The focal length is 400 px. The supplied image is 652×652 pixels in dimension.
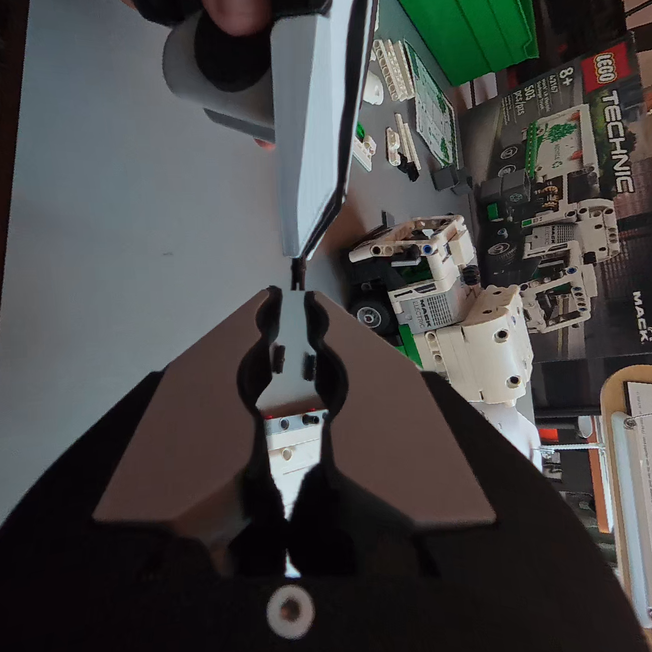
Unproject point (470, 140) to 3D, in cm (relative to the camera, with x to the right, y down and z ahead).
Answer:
(19.5, -25.4, 57.4)

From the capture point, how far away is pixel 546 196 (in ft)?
1.70

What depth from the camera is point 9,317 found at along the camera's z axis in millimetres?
127

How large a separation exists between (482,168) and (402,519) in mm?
588

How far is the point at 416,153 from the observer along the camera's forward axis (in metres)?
0.43

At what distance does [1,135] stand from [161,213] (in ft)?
0.20

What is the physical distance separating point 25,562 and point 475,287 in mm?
284

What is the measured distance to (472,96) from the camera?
66.1 cm

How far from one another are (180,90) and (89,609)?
5.43 inches

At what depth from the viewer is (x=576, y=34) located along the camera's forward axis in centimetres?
135.9

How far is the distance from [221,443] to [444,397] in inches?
1.93

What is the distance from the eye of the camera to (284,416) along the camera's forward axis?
21.3 cm

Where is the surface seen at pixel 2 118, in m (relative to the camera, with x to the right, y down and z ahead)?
(-0.119, -0.076, 0.140)

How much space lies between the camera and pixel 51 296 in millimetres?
139

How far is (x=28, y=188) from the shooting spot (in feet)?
0.45

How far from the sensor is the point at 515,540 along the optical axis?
0.06 metres

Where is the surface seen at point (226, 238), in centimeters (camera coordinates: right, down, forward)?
(-5.4, -4.6, 21.0)
